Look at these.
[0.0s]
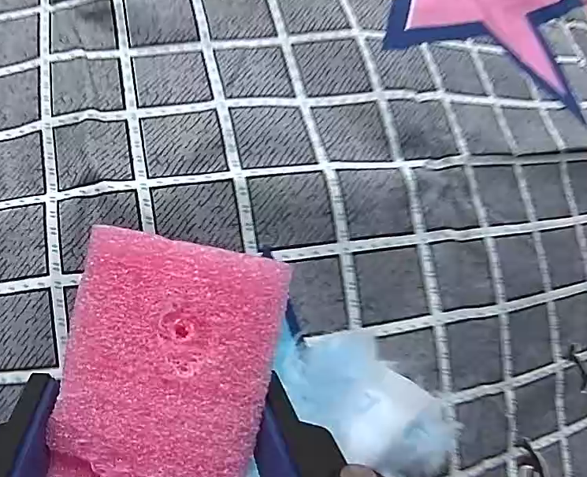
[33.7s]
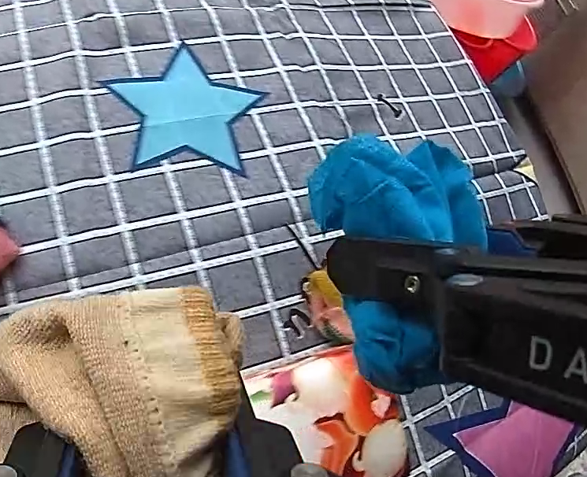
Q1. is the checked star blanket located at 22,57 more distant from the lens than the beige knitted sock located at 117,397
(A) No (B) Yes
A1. (B) Yes

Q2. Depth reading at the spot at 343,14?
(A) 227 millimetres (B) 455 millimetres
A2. (B) 455 millimetres

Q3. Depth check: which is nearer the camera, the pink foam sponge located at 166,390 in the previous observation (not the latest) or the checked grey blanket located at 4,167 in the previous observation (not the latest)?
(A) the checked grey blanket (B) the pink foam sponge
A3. (B) the pink foam sponge

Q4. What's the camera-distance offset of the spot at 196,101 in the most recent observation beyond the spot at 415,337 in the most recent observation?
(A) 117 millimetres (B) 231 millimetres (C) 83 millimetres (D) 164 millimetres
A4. (B) 231 millimetres

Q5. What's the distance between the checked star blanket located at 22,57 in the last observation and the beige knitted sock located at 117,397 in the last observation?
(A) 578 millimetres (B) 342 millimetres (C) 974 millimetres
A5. (B) 342 millimetres

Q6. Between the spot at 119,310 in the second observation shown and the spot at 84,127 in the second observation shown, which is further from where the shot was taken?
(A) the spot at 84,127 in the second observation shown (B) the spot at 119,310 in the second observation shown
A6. (A) the spot at 84,127 in the second observation shown

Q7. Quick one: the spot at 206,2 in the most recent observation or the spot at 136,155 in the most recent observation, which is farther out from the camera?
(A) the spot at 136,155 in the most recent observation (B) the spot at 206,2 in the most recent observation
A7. (B) the spot at 206,2 in the most recent observation

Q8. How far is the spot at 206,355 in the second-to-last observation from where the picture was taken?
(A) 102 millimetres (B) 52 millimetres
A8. (A) 102 millimetres

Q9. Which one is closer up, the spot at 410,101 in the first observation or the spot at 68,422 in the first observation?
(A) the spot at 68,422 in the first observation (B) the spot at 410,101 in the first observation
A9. (A) the spot at 68,422 in the first observation

